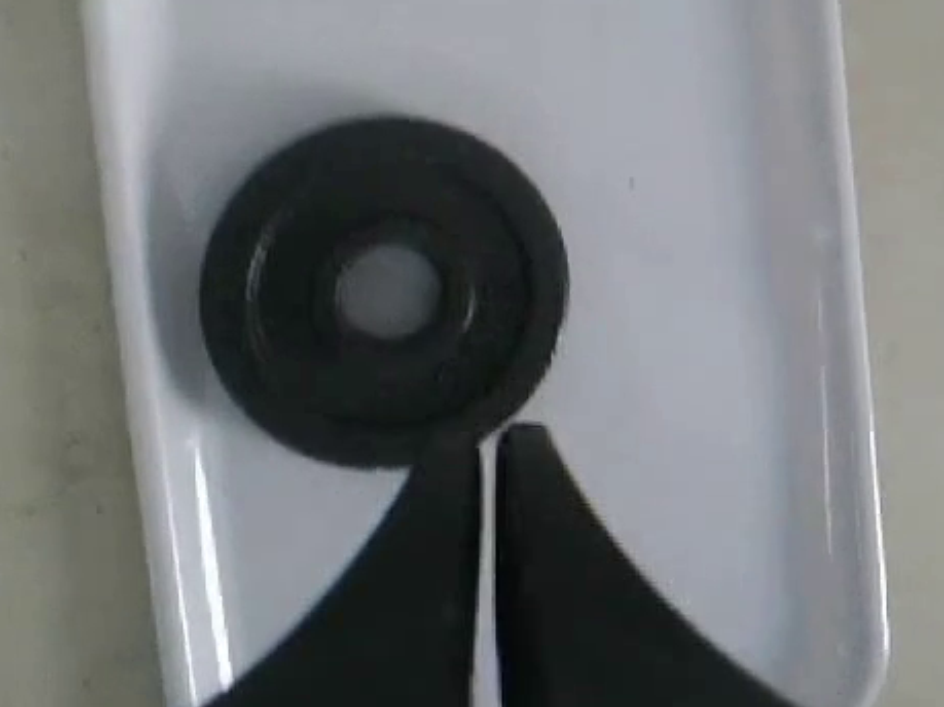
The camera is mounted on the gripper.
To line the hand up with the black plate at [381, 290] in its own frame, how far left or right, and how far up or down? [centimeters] Left: 2.9 centimeters, then down: 3.4 centimeters.
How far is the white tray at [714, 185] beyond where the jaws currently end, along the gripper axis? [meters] 0.163 meters.
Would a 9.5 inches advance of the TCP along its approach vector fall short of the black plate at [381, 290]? No.
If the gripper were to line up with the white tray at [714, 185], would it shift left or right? Right.
